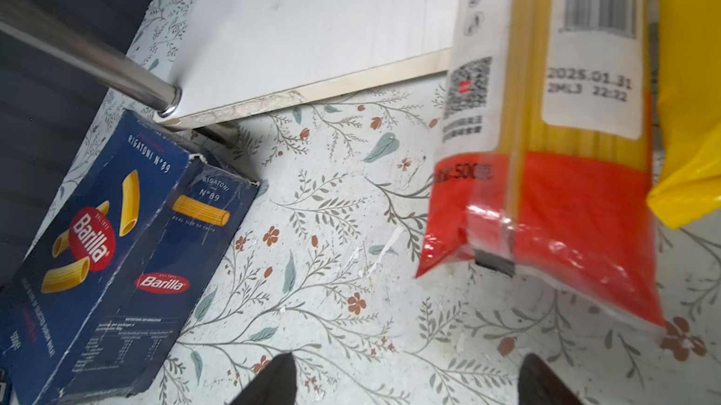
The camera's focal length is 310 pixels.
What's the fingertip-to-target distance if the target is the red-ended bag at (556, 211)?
roughly 7.0 centimetres

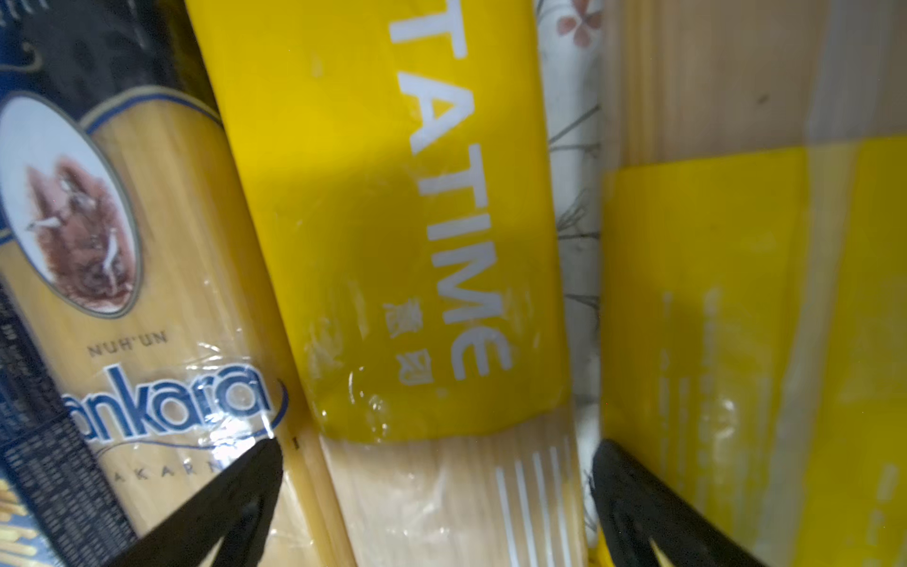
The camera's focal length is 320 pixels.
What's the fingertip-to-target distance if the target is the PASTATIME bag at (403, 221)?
roughly 6.6 centimetres

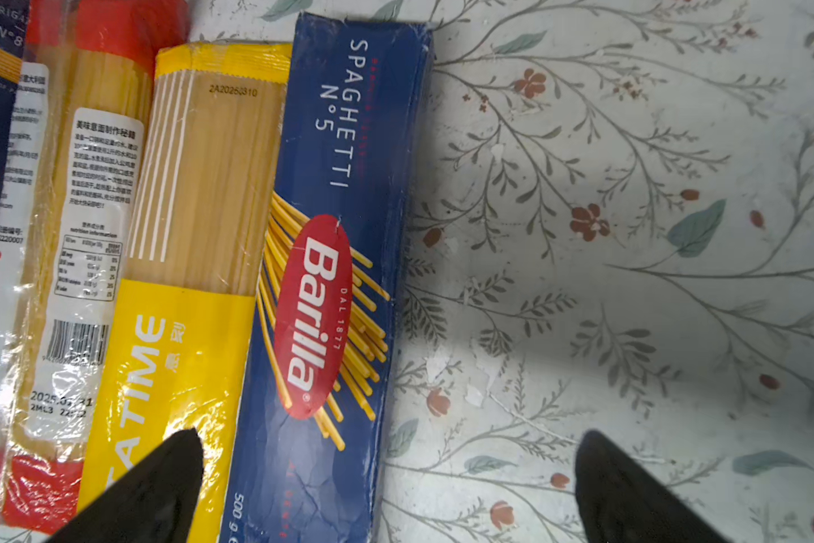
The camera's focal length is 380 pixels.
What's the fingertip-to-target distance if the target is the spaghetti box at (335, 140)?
roughly 12.4 centimetres

